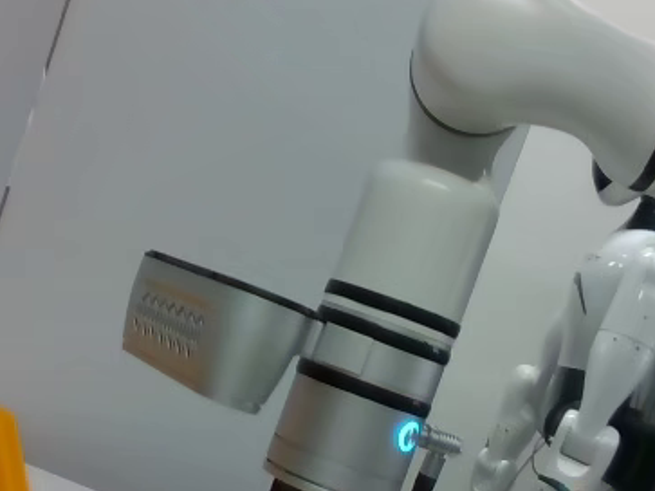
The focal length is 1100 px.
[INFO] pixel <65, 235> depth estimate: 91.5 centimeters
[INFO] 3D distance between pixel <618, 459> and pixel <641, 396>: 12.5 centimeters
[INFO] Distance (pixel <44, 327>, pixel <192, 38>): 27.2 centimeters
